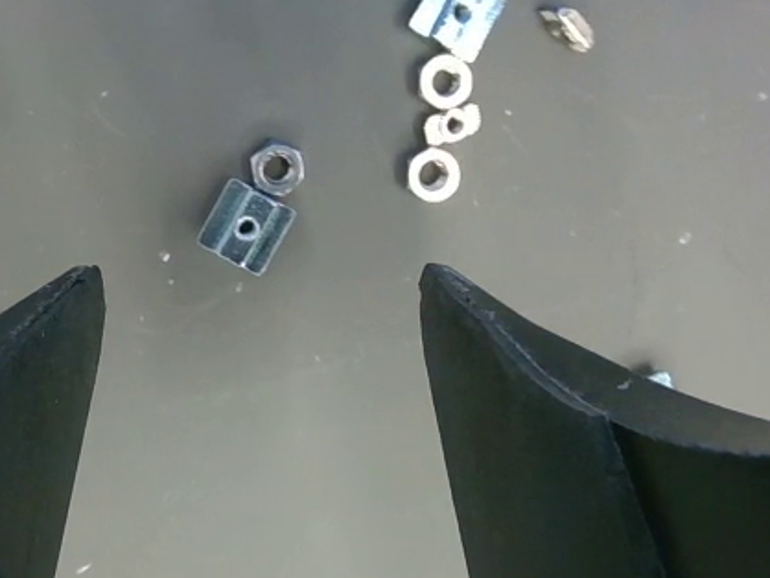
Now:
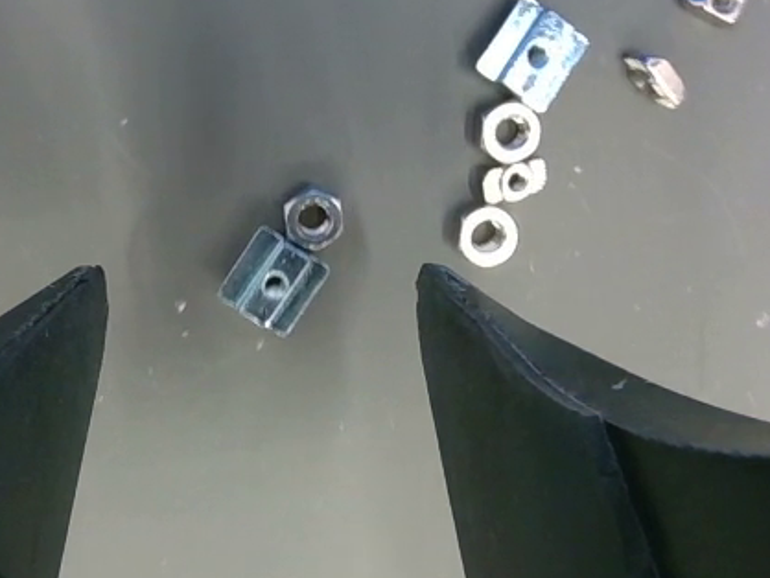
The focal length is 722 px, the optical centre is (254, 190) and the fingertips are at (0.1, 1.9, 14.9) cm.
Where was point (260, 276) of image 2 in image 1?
[233, 222]
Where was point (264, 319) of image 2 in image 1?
[239, 260]
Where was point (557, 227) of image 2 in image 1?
[494, 164]
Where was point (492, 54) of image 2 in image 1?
[423, 13]
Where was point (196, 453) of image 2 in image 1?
[186, 390]
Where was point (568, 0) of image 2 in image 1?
out of view
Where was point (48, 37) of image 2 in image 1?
[32, 24]
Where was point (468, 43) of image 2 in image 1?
[401, 5]
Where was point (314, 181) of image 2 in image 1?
[275, 135]
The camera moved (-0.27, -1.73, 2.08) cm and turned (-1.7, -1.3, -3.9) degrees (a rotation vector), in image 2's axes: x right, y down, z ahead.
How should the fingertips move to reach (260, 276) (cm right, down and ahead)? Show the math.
Match in image 1: (233, 222)
Lens distortion: small
Corrected for the turn = (233, 222) rotated by (1.7, 1.3, 3.9) degrees = (248, 200)
Shift in y = 200 - 276 = -76 px
Pixels from centre = 200 - 190 = 10 px
Depth = (focal length * move down - pixels from centre * move ahead) / shift = (722 * (-1.73) - 10 * 2.08) / (-76) = (-1249.06 - 20.8) / (-76) = -1269.86 / (-76) = 16.7 cm
Right of the camera = (x - centre x) * depth / focal length = (260 - 254) * 16.7 / 722 = 0.1 cm
Down from the camera = (y - centre y) * depth / focal length = (276 - 190) * 16.7 / 722 = 2.0 cm
Offset = (right, down, depth) - fingertips = (0.1, 2.0, 16.7) - (0.1, 1.9, 14.9) = (0.0, 0.1, 1.8) cm
Would closing now pinch that exact spot? maybe
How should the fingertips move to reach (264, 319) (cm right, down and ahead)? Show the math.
Match in image 1: (239, 260)
Lens distortion: small
Corrected for the turn = (239, 260) rotated by (1.7, 1.3, 3.9) degrees = (251, 238)
Shift in y = 238 - 319 = -81 px
Pixels from centre = 238 - 190 = 48 px
Depth = (focal length * move down - pixels from centre * move ahead) / shift = (722 * (-1.73) - 48 * 2.08) / (-81) = (-1249.06 - 99.84) / (-81) = -1348.9 / (-81) = 16.7 cm
Right of the camera = (x - centre x) * depth / focal length = (264 - 254) * 16.7 / 722 = 0.2 cm
Down from the camera = (y - centre y) * depth / focal length = (319 - 190) * 16.7 / 722 = 3.0 cm
Offset = (right, down, depth) - fingertips = (0.2, 3.0, 16.7) - (0.1, 1.9, 14.9) = (0.1, 1.1, 1.8) cm
Would closing now pinch that exact spot? no
